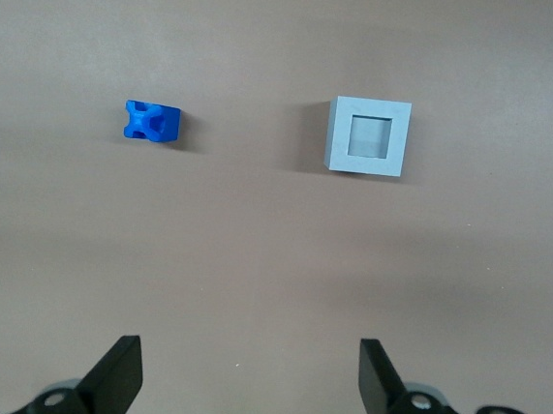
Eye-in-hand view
### Please tell me the depth of the point at (333, 344) as seen from the camera. In inches, please. Leave out the unit.
23.7

### Relative to the camera, is the point at (428, 367) farther off than the point at (46, 3)? Return a boolean.
true

### I want to know how far the point at (456, 281) is from the camera. In inches, please. Leave out the unit.
22.7

### Find the real distance, not the image one, between the point at (196, 223) and the point at (27, 154). In inches, please. Leave out the unit.
10.5

